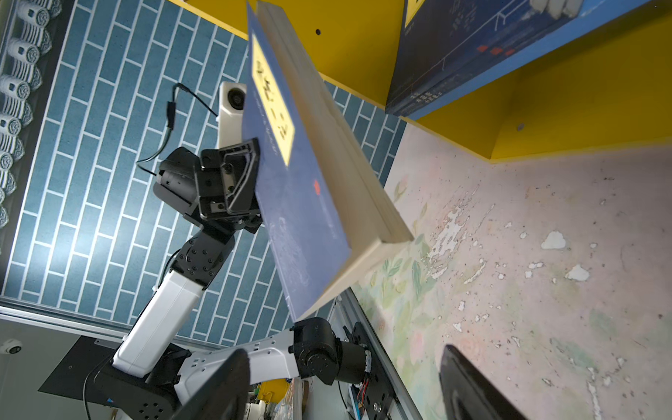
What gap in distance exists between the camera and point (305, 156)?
12.8 centimetres

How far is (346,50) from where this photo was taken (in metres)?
0.287

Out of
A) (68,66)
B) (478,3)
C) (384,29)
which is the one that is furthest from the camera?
(68,66)

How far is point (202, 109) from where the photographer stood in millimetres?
650

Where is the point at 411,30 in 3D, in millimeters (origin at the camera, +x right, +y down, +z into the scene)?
(80, -177, 267)

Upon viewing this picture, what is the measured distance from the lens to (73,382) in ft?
2.192

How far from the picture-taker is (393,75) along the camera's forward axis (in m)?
0.298

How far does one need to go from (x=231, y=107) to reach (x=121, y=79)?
1.845 feet

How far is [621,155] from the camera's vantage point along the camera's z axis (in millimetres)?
209

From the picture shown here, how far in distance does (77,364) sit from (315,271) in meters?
0.968

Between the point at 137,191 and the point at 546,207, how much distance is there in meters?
0.822

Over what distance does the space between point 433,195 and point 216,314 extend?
0.657m

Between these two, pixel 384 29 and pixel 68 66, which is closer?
pixel 384 29

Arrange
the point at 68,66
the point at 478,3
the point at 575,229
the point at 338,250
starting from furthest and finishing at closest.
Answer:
1. the point at 68,66
2. the point at 575,229
3. the point at 478,3
4. the point at 338,250

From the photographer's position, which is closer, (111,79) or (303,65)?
(303,65)

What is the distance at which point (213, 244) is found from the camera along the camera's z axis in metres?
0.345

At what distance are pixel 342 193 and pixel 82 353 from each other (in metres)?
1.007

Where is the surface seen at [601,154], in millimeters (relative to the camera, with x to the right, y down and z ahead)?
(240, -47, 223)

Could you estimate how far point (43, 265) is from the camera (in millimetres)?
628

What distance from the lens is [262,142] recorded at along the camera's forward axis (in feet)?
0.653

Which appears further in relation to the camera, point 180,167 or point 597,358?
point 180,167

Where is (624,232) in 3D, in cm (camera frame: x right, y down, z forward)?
(22.5, 1.6, 19.0)

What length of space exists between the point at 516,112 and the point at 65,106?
908mm
